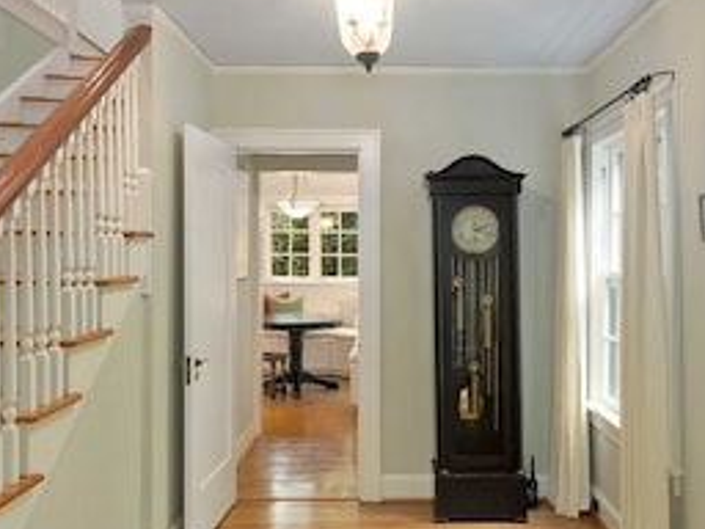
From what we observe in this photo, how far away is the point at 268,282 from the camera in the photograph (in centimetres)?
870

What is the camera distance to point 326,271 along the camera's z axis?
8.82m

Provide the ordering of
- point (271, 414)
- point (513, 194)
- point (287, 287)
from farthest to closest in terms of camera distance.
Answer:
point (287, 287), point (271, 414), point (513, 194)

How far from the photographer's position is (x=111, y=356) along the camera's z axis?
2912mm

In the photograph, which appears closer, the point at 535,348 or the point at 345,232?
the point at 535,348

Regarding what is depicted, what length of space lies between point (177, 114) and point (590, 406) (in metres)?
2.64

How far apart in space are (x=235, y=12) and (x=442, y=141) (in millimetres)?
1443

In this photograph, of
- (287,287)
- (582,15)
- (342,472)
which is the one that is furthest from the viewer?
(287,287)

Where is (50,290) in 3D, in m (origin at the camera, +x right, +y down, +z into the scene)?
(-0.97, 0.08, 2.44)

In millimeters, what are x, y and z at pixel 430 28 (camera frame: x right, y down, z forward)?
(386, -1113, 3334)

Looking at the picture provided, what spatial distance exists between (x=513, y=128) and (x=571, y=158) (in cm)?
48

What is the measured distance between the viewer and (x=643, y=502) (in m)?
2.73

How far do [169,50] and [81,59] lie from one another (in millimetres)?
1273

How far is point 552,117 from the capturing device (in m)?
4.06

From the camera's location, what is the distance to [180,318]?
362 centimetres

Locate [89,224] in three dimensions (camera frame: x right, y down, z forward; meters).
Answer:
(-0.92, -0.15, 2.65)

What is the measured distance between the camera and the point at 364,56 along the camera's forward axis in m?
2.14

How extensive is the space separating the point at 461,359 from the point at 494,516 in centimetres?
84

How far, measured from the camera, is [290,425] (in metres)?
6.18

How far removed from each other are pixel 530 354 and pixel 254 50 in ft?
7.44

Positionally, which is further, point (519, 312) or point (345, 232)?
point (345, 232)

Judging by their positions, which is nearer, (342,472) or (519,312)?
(519,312)

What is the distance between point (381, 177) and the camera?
4.12m
